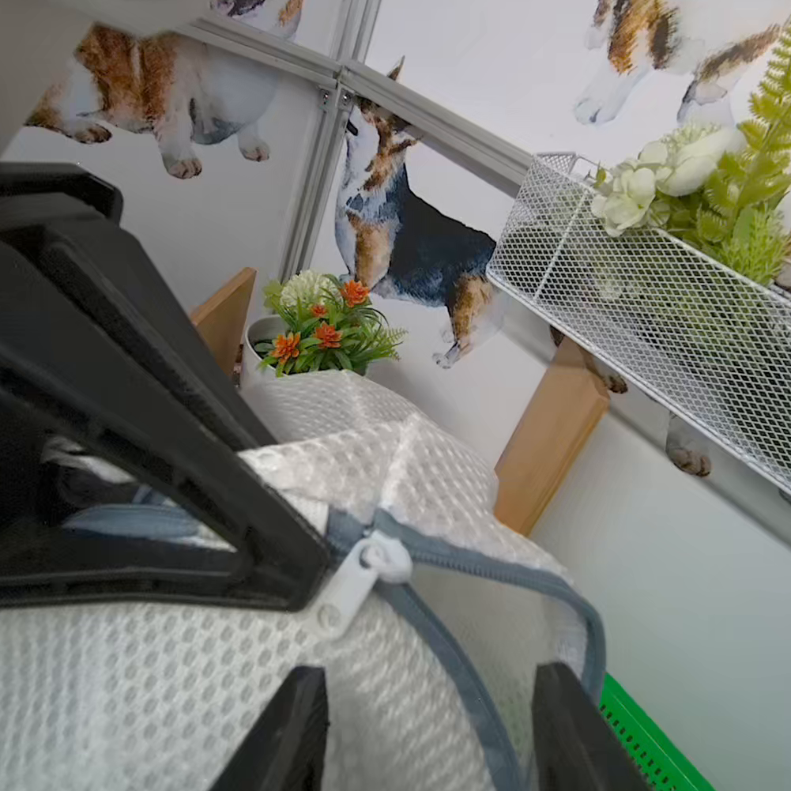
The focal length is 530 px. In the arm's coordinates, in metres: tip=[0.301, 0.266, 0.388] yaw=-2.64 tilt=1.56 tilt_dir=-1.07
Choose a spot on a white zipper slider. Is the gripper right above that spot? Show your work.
White zipper slider: pixel (365, 571)
Where the gripper would land: (407, 741)
Error right in the image ≈ -0.017 m
Error up in the image ≈ 0.017 m
Image right, in the arm's axes = (cos(yaw), sin(yaw)) = (cos(-2.64), sin(-2.64)) = (-0.877, -0.481)
Image up, in the arm's axes = (-sin(yaw), cos(yaw)) = (0.481, -0.877)
Move = error right × image right + error up × image up = -0.017 × (-0.877, -0.481) + 0.017 × (0.481, -0.877) = (0.023, -0.007) m
New position = tip + move = (0.301, 0.266) + (0.023, -0.007) = (0.324, 0.259) m
Distance to move = √(0.023² + (-0.007)²) = 0.024 m
Lined up (within 0.02 m)? 0.024 ≥ 0.02, so no
